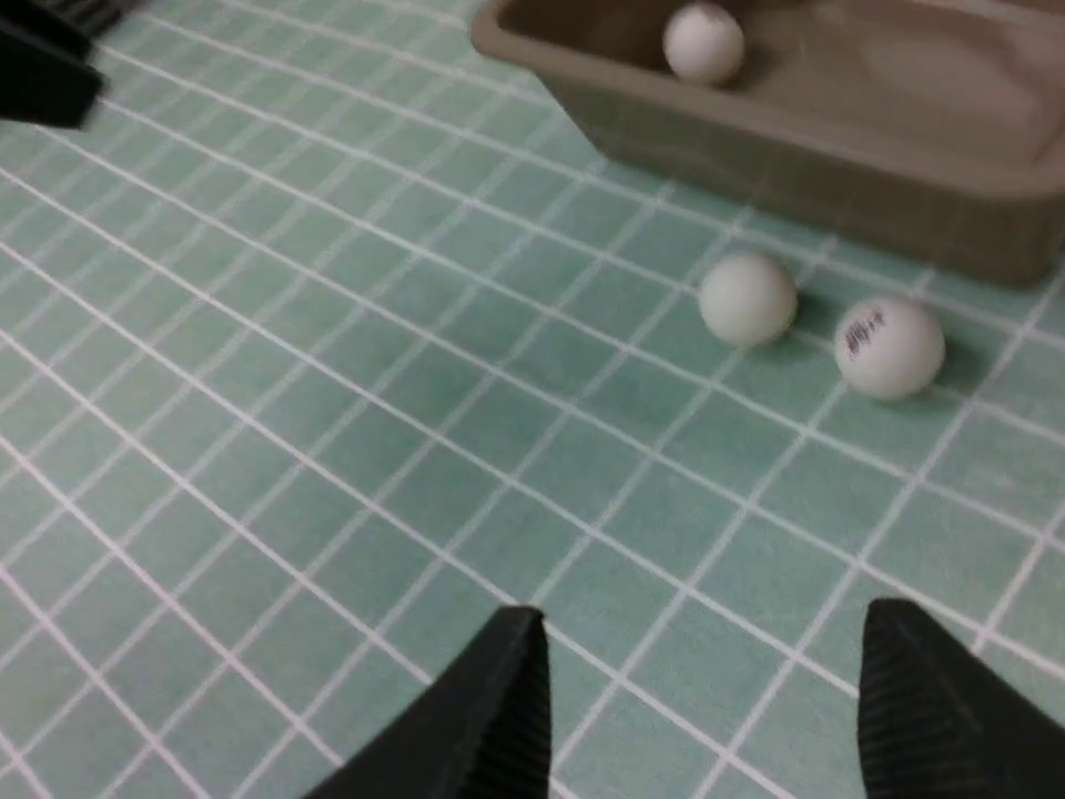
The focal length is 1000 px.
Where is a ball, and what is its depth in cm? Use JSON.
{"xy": [891, 345], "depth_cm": 37.5}
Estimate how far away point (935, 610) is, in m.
0.345
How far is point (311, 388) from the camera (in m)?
0.496
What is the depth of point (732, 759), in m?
0.333
